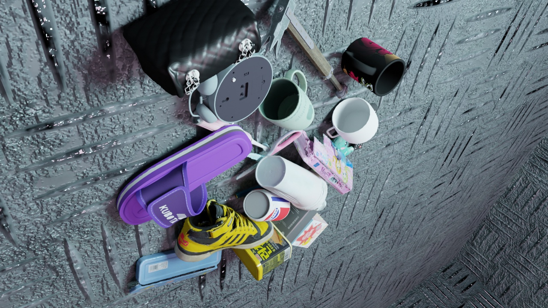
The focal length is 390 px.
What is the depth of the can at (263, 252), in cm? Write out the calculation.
Opposite edges: (245, 266), (285, 236)
Physical size across the view ≈ 12.1 cm
Size in the image = √((285 − 245)² + (266 − 236)²) = 50 px
Distance = focal length × physical size / size in the image = 390 × 12.1 / 50 = 94.4 cm
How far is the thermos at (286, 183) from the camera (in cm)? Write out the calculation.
Opposite edges: (257, 163), (326, 203)
Physical size across the view ≈ 17.6 cm
Size in the image = √((326 − 257)² + (203 − 163)²) = 80 px
Distance = focal length × physical size / size in the image = 390 × 17.6 / 80 = 85.8 cm
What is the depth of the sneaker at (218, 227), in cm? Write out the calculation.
Opposite edges: (174, 250), (274, 225)
Physical size across the view ≈ 22.3 cm
Size in the image = √((274 − 174)² + (250 − 225)²) = 103 px
Distance = focal length × physical size / size in the image = 390 × 22.3 / 103 = 84.4 cm
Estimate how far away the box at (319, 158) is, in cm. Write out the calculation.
Opposite edges: (297, 138), (352, 187)
Physical size across the view ≈ 17.3 cm
Size in the image = √((352 − 297)² + (187 − 138)²) = 74 px
Distance = focal length × physical size / size in the image = 390 × 17.3 / 74 = 91.2 cm
